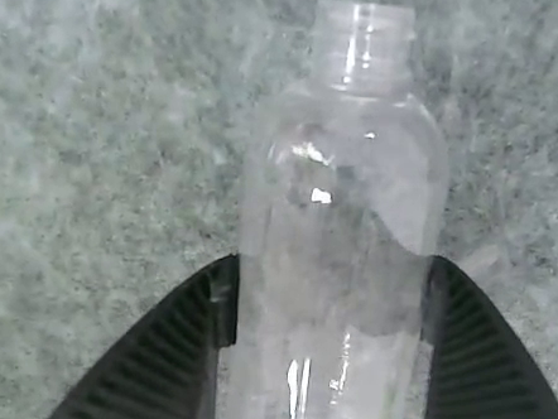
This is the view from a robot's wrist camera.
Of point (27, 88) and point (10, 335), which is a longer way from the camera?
point (10, 335)
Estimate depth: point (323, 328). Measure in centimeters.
13.9
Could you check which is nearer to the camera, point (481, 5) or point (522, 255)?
point (481, 5)
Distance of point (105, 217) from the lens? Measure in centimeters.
14.4
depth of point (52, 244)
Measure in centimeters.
14.7
